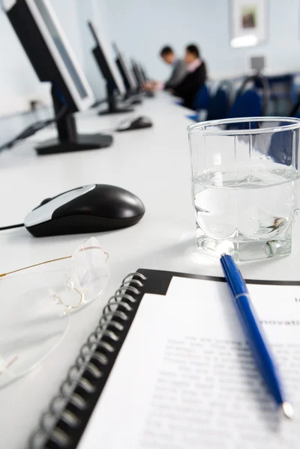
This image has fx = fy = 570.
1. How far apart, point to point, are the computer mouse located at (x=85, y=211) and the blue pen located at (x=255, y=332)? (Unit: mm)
208
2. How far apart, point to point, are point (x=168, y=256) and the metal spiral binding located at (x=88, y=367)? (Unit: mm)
138
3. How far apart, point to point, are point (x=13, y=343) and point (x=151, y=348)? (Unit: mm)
104
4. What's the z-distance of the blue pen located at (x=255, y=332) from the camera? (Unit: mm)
401
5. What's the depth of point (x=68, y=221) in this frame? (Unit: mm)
536
